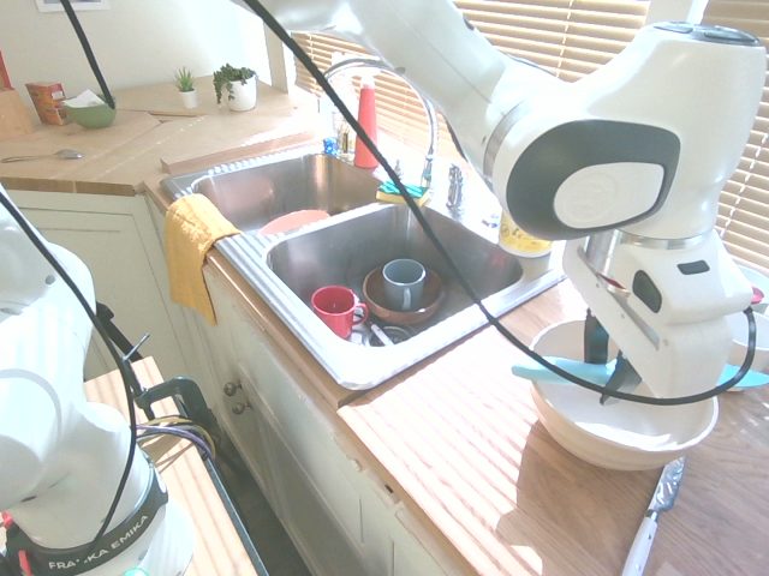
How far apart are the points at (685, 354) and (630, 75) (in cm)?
19.5
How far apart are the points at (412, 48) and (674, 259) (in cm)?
24.3
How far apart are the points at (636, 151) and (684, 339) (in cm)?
14.4
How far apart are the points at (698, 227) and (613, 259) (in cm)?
6.0
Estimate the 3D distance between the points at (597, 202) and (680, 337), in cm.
12.3
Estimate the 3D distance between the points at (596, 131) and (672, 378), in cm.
19.7
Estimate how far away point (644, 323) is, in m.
0.384
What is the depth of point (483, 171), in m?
0.350
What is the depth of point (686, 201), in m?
0.323
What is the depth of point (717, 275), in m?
0.332
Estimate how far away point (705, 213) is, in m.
0.331
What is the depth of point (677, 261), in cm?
34.1
